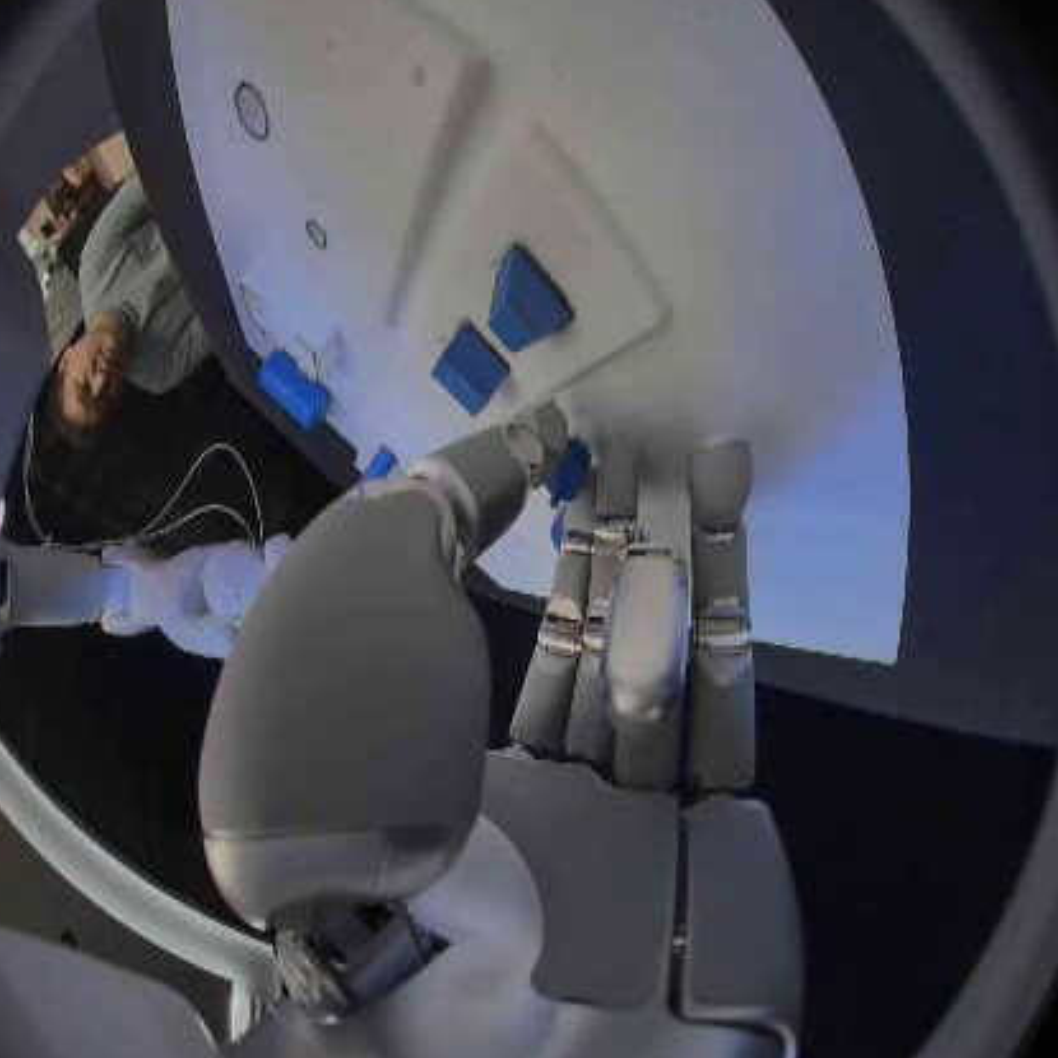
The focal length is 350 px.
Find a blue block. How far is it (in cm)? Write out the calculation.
Location: (526, 307)
Opposite edges: (498, 274), (545, 334)
Apparent span = √((545 - 498)² + (334 - 274)²) = 76 px
Actual span ≈ 1.8 cm
Distance = focal length × actual span / apparent span = 350 × 1.8 / 76 = 8.3 cm
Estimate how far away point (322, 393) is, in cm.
26.1
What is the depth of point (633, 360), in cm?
9.8
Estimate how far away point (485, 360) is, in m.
0.116
